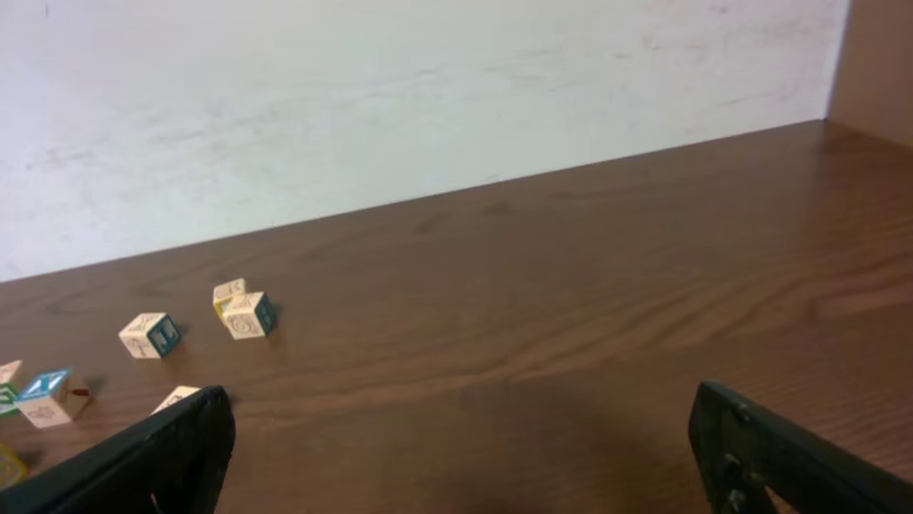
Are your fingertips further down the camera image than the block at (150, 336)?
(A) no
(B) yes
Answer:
B
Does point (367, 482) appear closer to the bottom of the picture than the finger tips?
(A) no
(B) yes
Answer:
B
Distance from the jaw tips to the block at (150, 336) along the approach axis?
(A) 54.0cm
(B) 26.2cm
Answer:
B
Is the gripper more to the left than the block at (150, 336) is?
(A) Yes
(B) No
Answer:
B
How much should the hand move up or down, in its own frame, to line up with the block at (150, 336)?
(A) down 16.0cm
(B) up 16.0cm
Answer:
A
